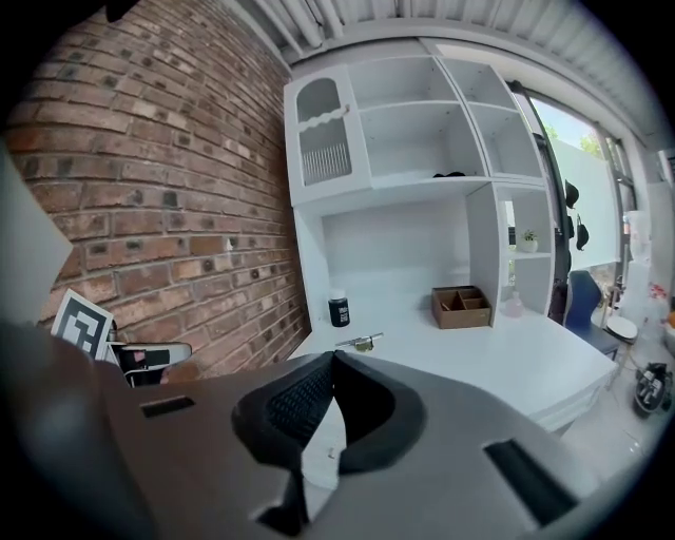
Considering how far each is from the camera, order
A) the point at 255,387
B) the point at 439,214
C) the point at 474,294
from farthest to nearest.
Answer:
the point at 439,214 > the point at 474,294 > the point at 255,387

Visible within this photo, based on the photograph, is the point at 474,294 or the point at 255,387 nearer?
the point at 255,387

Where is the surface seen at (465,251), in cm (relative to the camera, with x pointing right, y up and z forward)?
(65.0, 10.3, 67.9)

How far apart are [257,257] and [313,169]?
0.376 metres

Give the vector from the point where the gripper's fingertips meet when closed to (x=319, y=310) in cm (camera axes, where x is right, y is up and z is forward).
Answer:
(-7.3, -11.5, 57.1)

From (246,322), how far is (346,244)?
0.607 m

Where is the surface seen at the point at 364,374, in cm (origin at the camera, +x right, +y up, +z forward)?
(1.4, -5.5, 7.6)

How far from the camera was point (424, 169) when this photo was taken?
59.9cm

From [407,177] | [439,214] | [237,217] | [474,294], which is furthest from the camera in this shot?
[439,214]

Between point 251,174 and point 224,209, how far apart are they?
203mm

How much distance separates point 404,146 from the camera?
0.601 meters

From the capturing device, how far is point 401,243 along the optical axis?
2.531ft

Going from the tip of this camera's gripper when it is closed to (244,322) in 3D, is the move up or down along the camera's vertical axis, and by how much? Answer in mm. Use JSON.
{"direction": "down", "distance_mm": 109}

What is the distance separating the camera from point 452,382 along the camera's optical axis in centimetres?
6.1

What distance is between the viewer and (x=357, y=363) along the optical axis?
0.296ft

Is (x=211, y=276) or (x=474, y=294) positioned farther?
(x=474, y=294)

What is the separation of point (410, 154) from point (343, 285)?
753mm

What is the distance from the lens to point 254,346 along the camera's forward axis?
1.584 feet

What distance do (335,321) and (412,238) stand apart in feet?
1.793

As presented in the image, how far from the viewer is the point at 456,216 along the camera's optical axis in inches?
26.25

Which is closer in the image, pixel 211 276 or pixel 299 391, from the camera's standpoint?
pixel 299 391

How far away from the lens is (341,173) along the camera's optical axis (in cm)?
48.0

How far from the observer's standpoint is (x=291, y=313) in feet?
2.348

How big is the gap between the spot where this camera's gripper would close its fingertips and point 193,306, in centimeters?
40.2

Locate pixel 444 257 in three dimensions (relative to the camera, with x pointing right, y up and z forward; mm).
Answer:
(542, 71, 718)

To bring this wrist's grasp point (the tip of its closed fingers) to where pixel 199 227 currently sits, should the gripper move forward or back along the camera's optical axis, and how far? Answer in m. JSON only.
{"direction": "forward", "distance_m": 0.226}

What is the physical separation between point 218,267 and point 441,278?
93.9 cm
